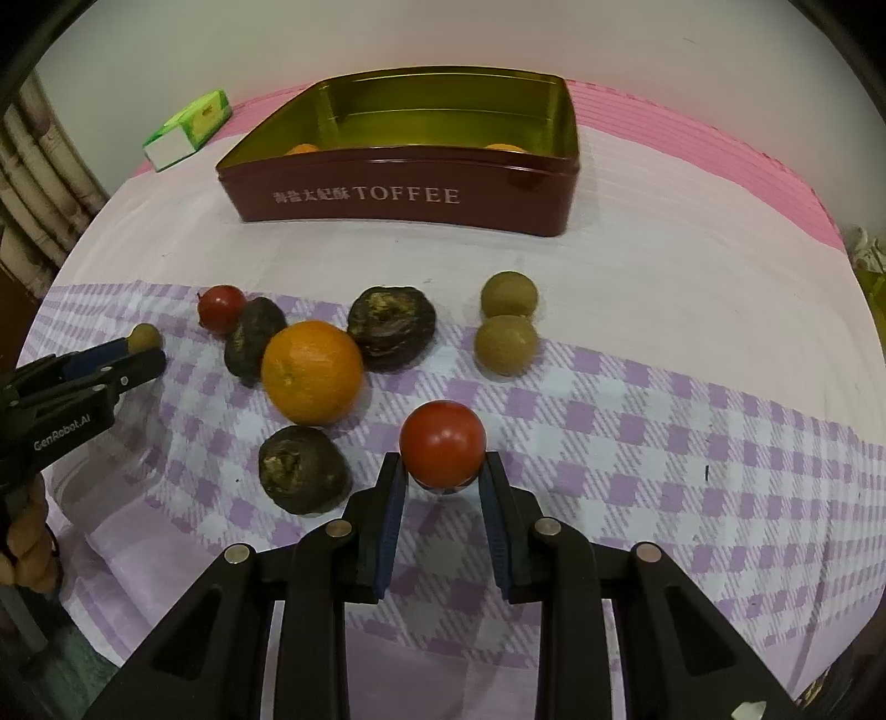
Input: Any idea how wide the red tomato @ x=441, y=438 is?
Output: ~29 mm.
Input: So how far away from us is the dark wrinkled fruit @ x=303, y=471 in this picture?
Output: ~112 mm.
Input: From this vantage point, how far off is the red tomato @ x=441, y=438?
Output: ~107 mm.
